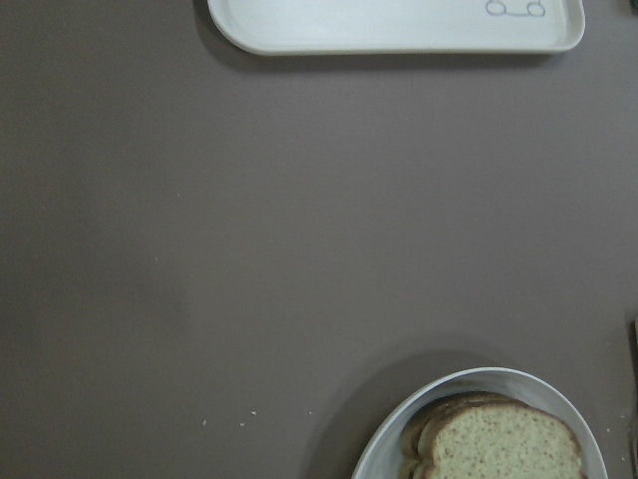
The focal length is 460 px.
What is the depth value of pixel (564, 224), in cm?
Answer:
Around 37.3 centimetres.
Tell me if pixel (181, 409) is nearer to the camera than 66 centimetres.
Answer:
yes
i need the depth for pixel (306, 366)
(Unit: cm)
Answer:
Somewhere near 29.2 centimetres.
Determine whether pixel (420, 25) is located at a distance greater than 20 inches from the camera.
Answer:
no
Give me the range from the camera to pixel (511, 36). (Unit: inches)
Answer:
Approximately 14.6 inches.
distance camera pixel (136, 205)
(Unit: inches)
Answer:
Depth: 10.6 inches.
